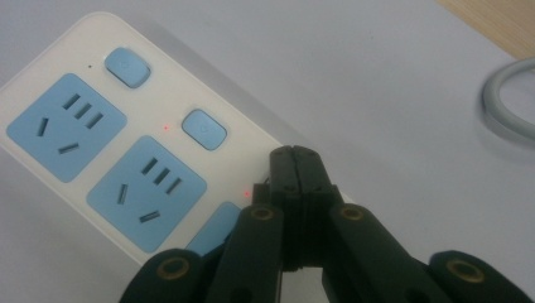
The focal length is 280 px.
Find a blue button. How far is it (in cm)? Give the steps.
Location: (126, 66)
Edges: (110, 53), (145, 80)
Size in the image = sqrt((145 - 110)**2 + (80 - 53)**2) = 44 px
Actual size ~ 1.9 cm
Depth = focal length * actual size / size in the image = 280 * 1.9 / 44 = 12.1 cm
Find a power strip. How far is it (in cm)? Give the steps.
Location: (125, 134)
Edges: (77, 209), (185, 71)
Size in the image = sqrt((185 - 77)**2 + (209 - 71)**2) = 175 px
Actual size ~ 6.9 cm
Depth = focal length * actual size / size in the image = 280 * 6.9 / 175 = 11.0 cm
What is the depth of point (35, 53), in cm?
14.4
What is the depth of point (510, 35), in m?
0.195
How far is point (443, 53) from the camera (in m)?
0.163
